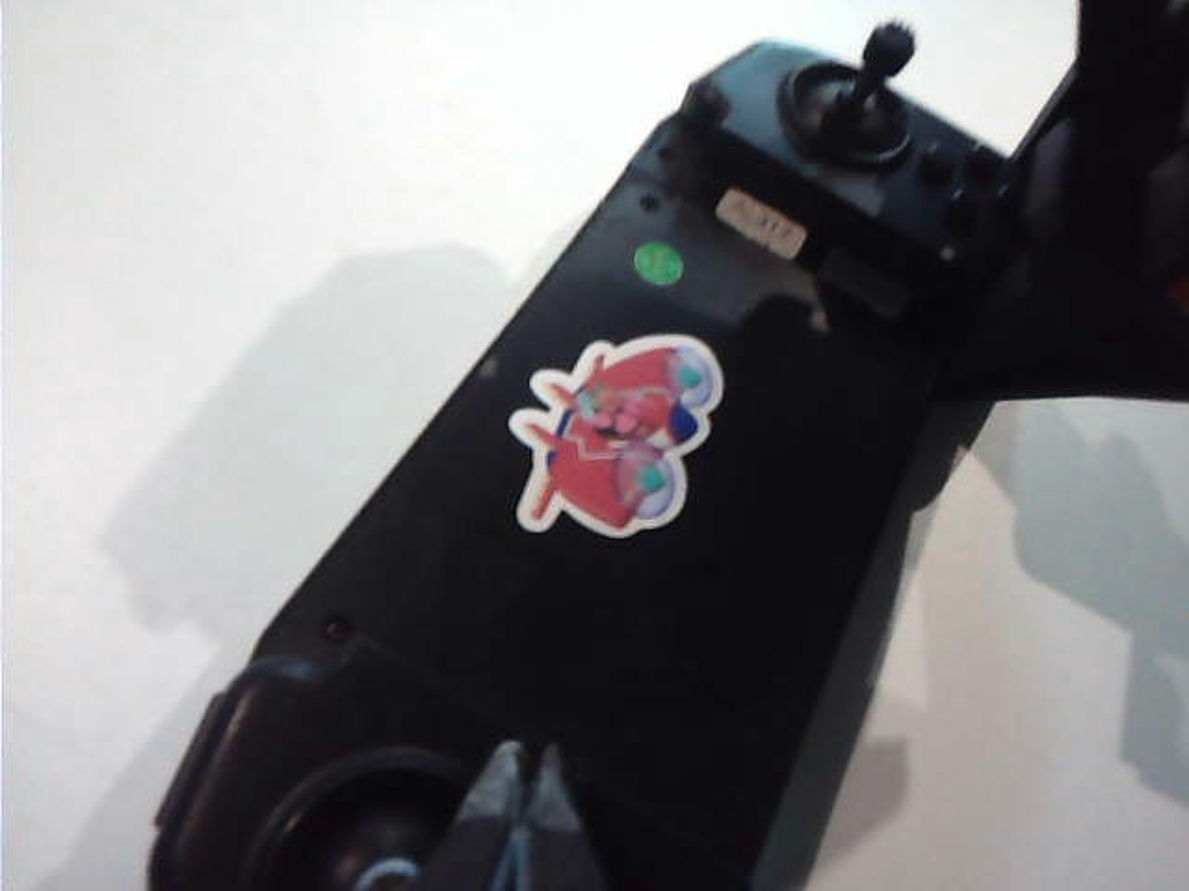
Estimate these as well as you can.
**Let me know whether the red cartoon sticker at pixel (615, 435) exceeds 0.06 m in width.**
no

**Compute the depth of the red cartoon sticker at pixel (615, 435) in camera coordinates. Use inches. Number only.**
5.9

